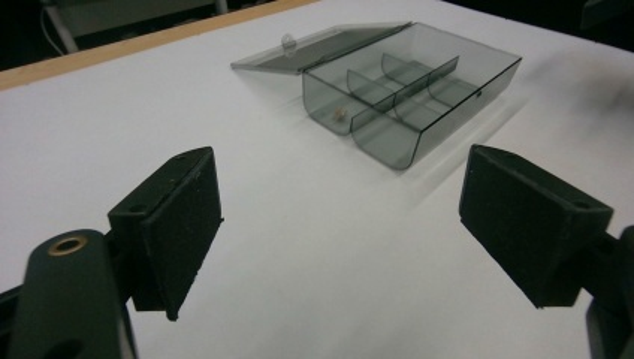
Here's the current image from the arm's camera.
[request] Compare the depth of the spot at (595, 258) and the spot at (559, 142). Which is farther? Use a full sentence.
[reply] Between the spot at (595, 258) and the spot at (559, 142), the one lying at greater depth is the spot at (559, 142).
[request] Is the spot at (455, 201) or the spot at (168, 117) the nearer one? Use a full sentence.
[reply] Of the two, the spot at (455, 201) and the spot at (168, 117), the one nearest the camera is the spot at (455, 201).
[request] camera to the spot at (82, 71) distance pls
Use a full sentence.
[reply] From the lens, the spot at (82, 71) is about 14.8 inches away.
[request] What is the depth value of the spot at (618, 190)? Use a full sentence.
[reply] From where the picture was taken, the spot at (618, 190) is about 10.1 inches away.
[request] How far back from the lens is the spot at (304, 138)? Use a full sentence.
[reply] As far as I can tell, the spot at (304, 138) is 11.6 inches from the camera.
[request] Give the 3D distance separating the spot at (595, 258) and the spot at (168, 117). Use a full sentence.
[reply] From the spot at (595, 258) to the spot at (168, 117) it is 12.9 inches.
